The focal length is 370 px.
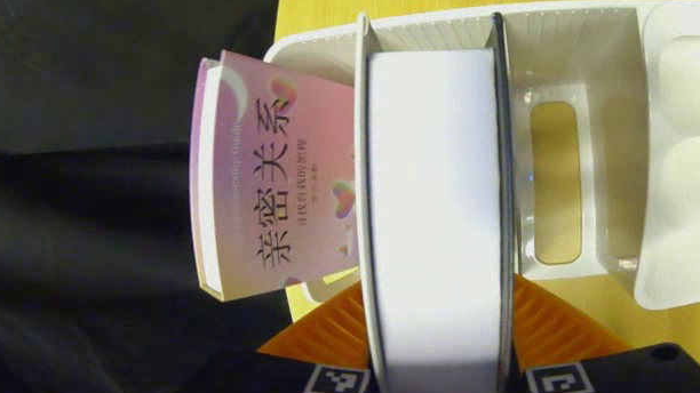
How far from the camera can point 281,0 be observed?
0.471 m

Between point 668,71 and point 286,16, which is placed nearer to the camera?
point 668,71

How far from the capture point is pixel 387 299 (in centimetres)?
10.2

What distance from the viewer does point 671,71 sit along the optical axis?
13.9 centimetres

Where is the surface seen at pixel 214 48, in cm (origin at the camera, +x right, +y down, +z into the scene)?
(-21.3, -22.9, 47.7)

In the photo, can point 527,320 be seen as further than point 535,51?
No

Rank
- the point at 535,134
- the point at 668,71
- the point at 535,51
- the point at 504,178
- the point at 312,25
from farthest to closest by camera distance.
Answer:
1. the point at 312,25
2. the point at 535,134
3. the point at 535,51
4. the point at 668,71
5. the point at 504,178

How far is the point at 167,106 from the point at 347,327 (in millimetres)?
519

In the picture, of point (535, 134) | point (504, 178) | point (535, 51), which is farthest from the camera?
point (535, 134)

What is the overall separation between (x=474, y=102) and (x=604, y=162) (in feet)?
0.922

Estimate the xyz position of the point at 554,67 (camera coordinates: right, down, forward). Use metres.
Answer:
(0.170, -0.120, 0.255)

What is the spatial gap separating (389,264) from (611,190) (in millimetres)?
274

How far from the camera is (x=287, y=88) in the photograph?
8.83 inches

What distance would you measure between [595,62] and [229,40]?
19.10 inches

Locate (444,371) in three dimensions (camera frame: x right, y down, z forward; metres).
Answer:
(0.024, 0.062, 0.098)

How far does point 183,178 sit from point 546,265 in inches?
23.39

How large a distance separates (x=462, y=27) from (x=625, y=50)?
0.373 feet

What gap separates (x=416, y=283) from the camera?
0.099 m

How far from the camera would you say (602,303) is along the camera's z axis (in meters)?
0.299

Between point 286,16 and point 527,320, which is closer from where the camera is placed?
point 527,320

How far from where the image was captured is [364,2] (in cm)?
41.1

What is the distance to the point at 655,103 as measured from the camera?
0.480ft

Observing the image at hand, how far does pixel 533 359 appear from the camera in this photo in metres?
0.081
